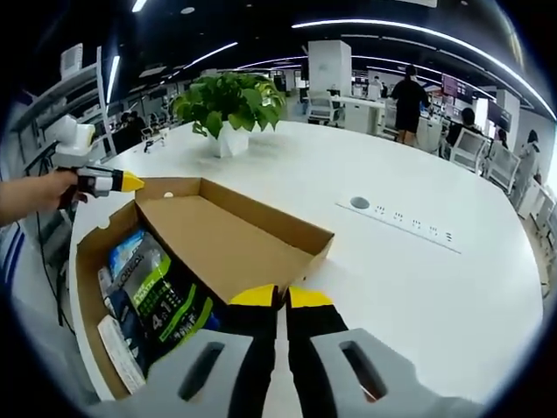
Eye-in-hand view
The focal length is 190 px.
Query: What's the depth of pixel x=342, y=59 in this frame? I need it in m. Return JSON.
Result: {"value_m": 3.629}
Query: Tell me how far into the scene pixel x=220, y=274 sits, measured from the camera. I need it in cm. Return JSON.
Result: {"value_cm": 15.9}
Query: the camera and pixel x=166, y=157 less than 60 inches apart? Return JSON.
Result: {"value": true}
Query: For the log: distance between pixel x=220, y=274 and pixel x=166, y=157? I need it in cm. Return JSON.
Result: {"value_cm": 75.7}
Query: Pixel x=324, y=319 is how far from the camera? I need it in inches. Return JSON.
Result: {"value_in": 2.8}
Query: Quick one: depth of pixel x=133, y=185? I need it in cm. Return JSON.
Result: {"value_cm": 23.5}
